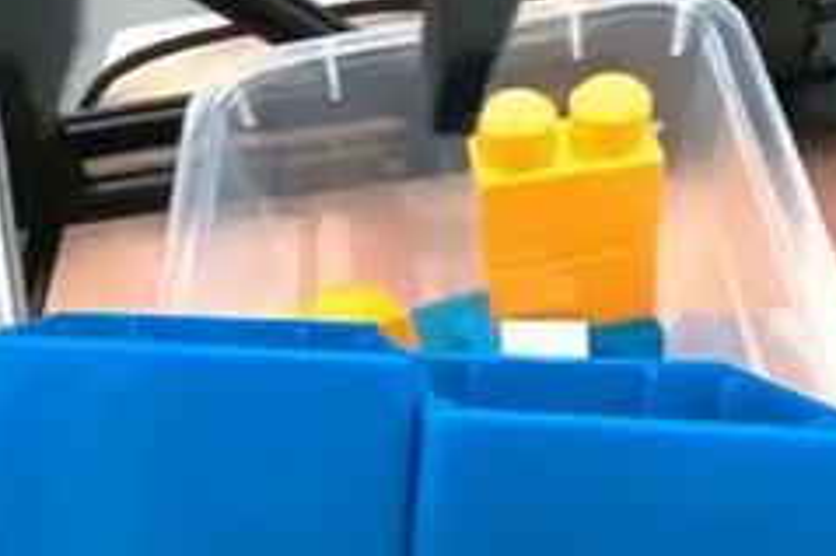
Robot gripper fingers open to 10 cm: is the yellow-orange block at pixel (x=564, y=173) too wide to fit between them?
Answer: No.
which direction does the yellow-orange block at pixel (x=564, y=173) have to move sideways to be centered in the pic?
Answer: Left.
